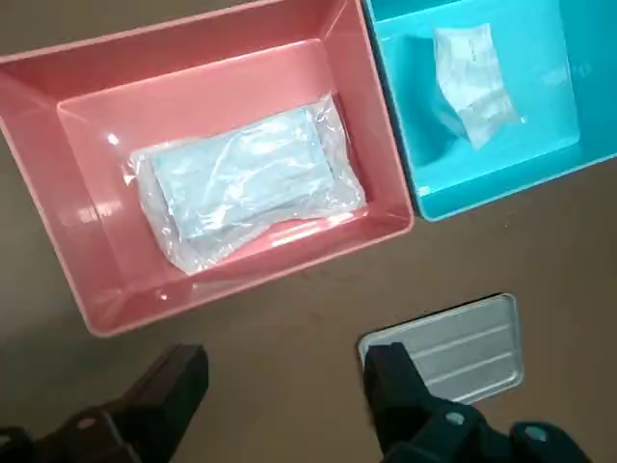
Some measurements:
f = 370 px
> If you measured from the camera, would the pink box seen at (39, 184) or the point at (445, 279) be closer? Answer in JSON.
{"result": "pink box seen at (39, 184)"}
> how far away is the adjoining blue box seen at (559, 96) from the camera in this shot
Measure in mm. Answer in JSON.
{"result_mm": 504}
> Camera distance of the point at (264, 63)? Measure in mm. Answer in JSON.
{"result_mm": 418}
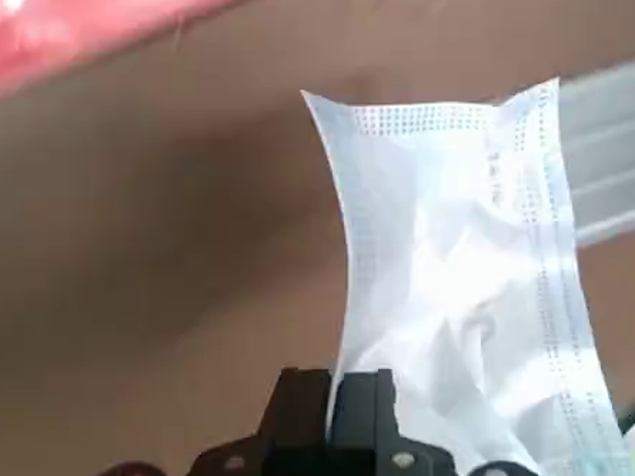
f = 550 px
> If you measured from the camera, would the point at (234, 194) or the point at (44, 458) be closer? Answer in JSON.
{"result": "point at (234, 194)"}
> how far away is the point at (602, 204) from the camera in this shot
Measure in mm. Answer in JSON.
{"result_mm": 454}
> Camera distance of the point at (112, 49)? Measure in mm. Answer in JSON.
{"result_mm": 375}
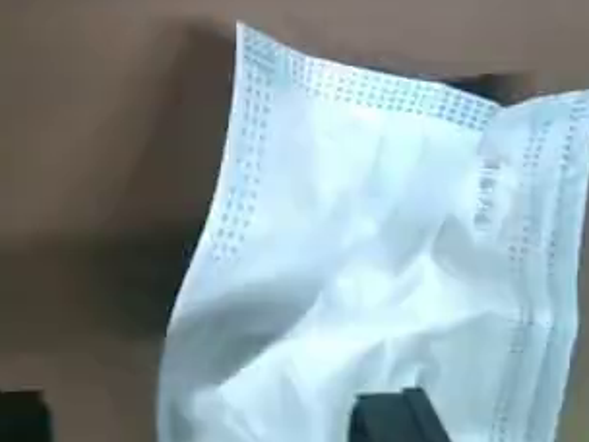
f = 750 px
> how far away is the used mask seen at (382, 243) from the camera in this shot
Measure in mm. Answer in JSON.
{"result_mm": 186}
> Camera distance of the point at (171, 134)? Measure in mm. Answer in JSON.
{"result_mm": 185}
